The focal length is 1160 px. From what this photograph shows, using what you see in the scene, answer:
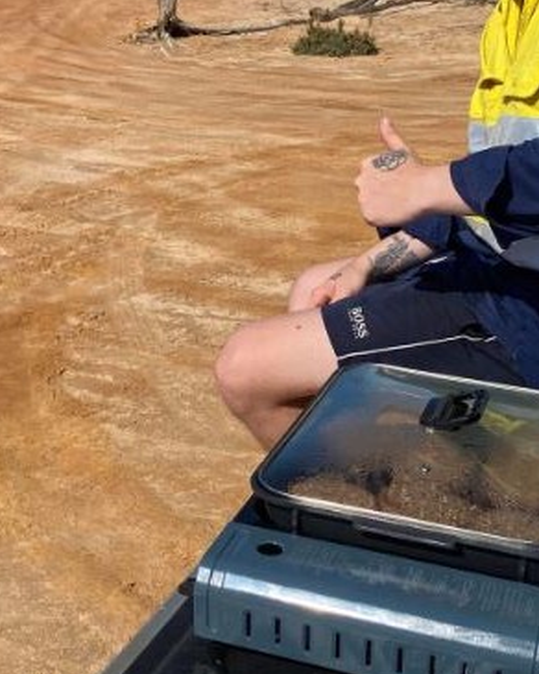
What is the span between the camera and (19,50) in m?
13.8

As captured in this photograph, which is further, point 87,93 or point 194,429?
point 87,93

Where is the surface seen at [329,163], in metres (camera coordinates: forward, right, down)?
(8.56, 0.45, -1.29)

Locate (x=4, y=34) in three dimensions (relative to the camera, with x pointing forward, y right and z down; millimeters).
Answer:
(15242, -3548, -4054)

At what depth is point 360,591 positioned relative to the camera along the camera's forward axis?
174 cm

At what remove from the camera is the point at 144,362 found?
202 inches

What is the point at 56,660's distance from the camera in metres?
3.19

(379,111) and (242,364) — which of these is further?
(379,111)

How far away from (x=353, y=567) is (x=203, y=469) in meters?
2.48

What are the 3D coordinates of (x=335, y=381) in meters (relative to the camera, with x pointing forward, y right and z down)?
(2.37, 0.13, 0.09)

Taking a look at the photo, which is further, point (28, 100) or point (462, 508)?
point (28, 100)

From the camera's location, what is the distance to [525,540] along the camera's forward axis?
5.86 feet

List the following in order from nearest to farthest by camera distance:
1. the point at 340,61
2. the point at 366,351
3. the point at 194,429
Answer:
1. the point at 366,351
2. the point at 194,429
3. the point at 340,61

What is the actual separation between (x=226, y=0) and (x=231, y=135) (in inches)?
407

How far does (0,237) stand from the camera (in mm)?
6793

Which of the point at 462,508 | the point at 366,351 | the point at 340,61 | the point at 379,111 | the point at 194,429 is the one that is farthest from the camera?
the point at 340,61

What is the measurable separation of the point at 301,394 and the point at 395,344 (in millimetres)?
306

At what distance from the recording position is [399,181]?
2.22 meters

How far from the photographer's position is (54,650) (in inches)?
127

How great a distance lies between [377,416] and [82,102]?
29.9 feet

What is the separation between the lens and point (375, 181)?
2255mm

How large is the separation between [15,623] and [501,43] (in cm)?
207

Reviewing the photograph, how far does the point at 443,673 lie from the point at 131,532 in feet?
7.31
